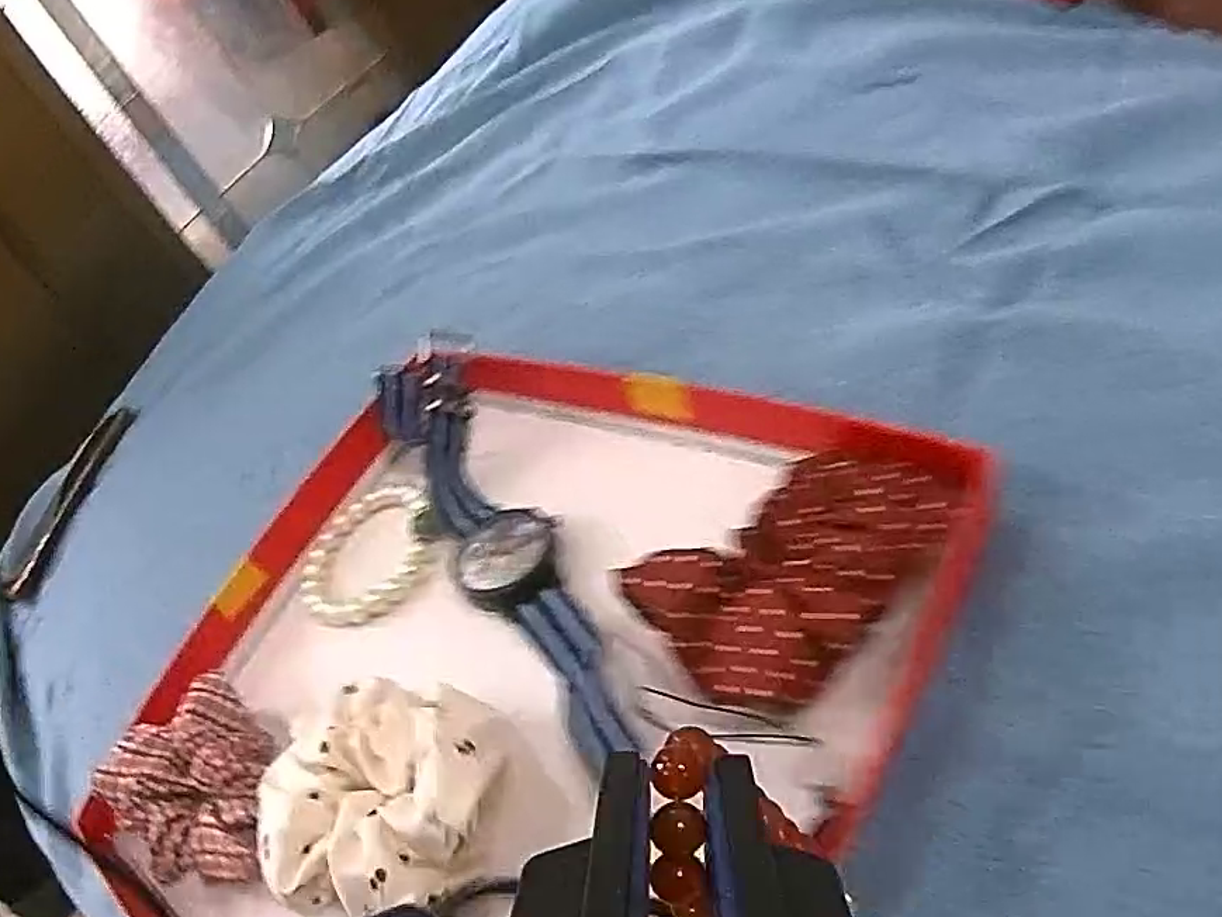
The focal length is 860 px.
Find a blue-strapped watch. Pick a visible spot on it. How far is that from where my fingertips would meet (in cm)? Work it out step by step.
Where the fingertips would meet: at (671, 787), depth ~ 12.9 cm
Blue-strapped watch: at (509, 550), depth ~ 29.6 cm
Ahead = object depth - fingertip depth = 29.6 - 12.9 = 16.7 cm
Right of the fingertips ~ -5.5 cm
Down from the fingertips ~ -3.6 cm
Straight-line distance = sqrt(ahead**2 + right**2 + down**2) = sqrt(16.7**2 + (-5.5)**2 + (-3.6)**2) = 17.9 cm
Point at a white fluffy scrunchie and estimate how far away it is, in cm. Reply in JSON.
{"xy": [377, 791], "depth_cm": 24.0}
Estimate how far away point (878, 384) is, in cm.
30.0
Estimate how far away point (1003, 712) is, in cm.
22.1
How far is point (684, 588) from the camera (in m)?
0.24
